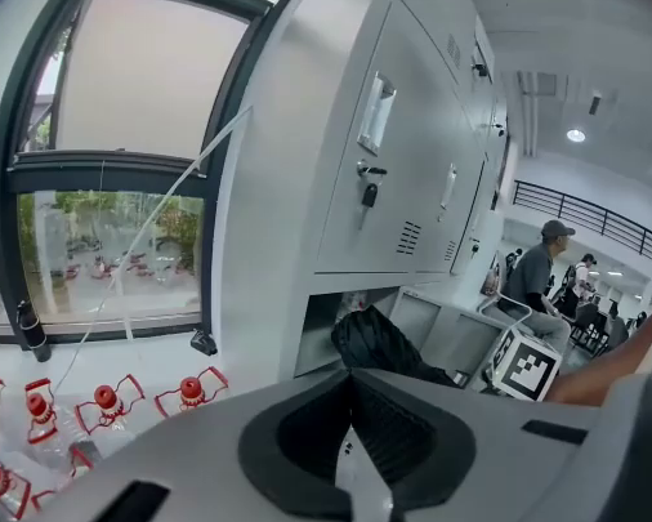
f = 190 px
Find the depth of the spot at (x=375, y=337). 276 mm.
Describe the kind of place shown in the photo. It is an indoor space with white walls, a window and a bank of lockers, with people seated in the background.
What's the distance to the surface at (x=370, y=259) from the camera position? 308 mm.
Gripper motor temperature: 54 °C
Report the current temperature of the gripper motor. 54 °C
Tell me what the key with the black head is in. The key is in the lock of a light grey locker door.
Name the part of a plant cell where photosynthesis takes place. Photosynthesis takes place in the chloroplasts.
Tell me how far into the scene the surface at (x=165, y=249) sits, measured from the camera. 796 mm.
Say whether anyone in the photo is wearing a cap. Yes, a seated person in the background is wearing a cap.
